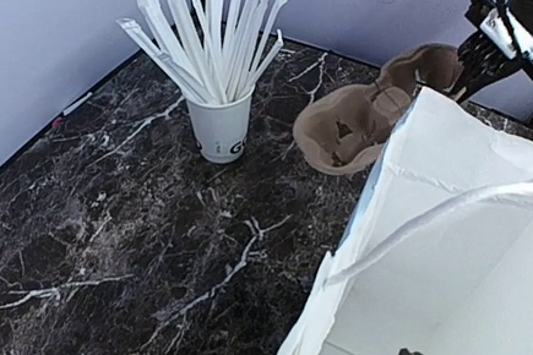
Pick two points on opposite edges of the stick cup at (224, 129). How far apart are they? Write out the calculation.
True span ≈ 6.7 cm
Endpoints: (193, 132), (247, 128)
Apparent span = √((247 − 193)² + (132 − 128)²) = 54 px
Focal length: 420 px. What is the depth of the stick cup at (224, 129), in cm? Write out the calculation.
Distance = focal length × true span ÷ apparent span = 420 × 6.7 ÷ 54 = 52.1 cm
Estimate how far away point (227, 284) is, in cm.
43.9
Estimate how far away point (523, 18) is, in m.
0.30
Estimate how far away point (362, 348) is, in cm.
38.1
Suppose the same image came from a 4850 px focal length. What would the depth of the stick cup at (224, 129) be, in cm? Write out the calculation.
Distance = focal length × true span ÷ apparent span = 4850 × 6.7 ÷ 54 = 601.8 cm
